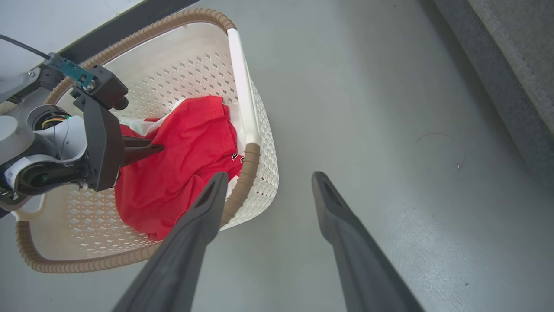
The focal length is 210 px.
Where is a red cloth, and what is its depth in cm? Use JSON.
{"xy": [160, 184], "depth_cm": 30.0}
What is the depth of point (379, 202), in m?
0.266
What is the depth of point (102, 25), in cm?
47.7
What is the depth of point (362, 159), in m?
0.282
